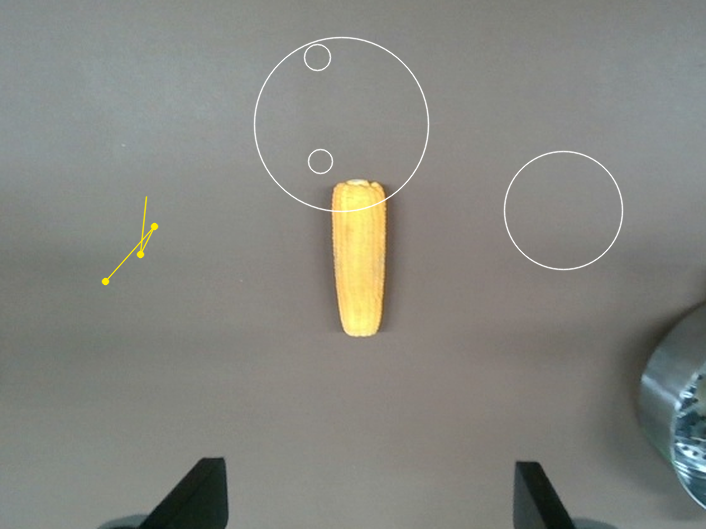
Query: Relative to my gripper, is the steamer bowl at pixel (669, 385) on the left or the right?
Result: Hmm, right.
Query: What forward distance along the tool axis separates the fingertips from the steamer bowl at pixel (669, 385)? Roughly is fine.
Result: Approx. 31 cm.
